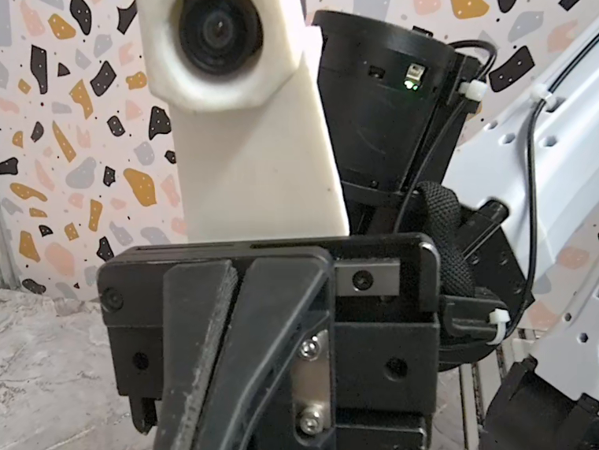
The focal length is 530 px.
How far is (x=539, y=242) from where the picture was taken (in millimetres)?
287

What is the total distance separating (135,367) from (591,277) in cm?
34.0

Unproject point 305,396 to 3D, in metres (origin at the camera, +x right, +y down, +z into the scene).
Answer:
(0.002, 0.045, 0.144)

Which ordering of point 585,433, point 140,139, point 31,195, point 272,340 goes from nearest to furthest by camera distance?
1. point 272,340
2. point 585,433
3. point 140,139
4. point 31,195

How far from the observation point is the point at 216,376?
4.44 inches

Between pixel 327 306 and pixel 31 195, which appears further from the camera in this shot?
pixel 31 195

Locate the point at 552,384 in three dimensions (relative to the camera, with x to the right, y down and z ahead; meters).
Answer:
(0.173, 0.108, 0.402)

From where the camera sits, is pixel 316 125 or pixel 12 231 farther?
pixel 12 231

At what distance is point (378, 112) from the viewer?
218mm

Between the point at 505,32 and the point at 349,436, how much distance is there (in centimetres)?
59.3

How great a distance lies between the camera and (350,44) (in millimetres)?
217

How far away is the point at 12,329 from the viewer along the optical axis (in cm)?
70.2

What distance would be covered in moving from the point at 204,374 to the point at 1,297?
0.82 meters

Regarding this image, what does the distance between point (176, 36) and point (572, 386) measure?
1.213 ft

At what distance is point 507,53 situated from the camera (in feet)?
2.19

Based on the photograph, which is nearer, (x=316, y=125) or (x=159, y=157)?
(x=316, y=125)

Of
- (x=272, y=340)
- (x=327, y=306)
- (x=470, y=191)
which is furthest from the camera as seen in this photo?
(x=470, y=191)

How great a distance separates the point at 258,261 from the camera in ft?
0.48

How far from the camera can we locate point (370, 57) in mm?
215

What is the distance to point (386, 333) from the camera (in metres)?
0.15

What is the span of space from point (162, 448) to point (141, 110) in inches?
27.56

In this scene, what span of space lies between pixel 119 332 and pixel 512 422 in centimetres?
35.1

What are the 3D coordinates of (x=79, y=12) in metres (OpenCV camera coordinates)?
(-0.294, -0.260, 0.711)
